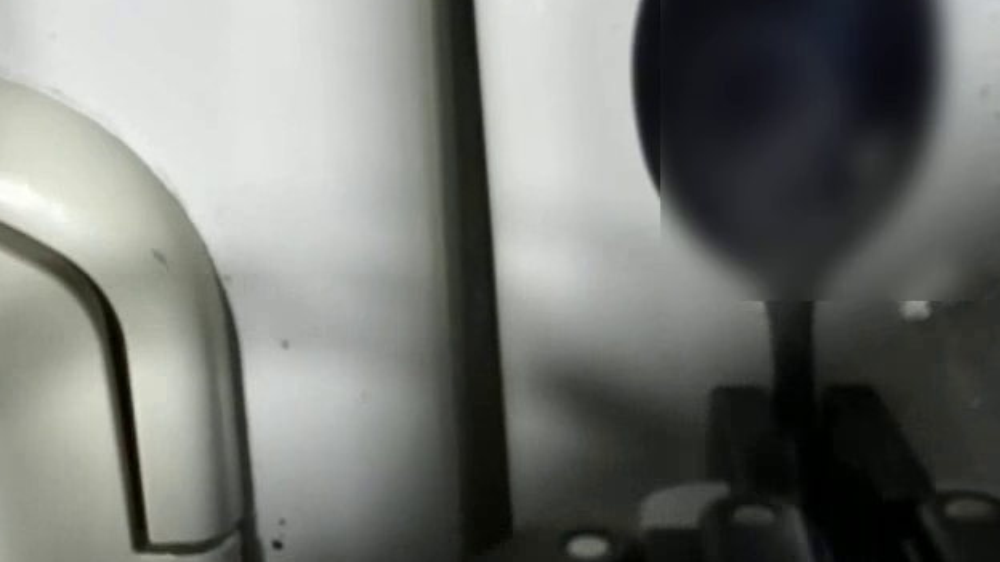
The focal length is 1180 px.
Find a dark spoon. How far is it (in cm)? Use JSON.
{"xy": [786, 58], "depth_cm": 15.2}
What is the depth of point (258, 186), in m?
0.15
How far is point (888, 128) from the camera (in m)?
0.15
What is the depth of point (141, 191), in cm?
15.4
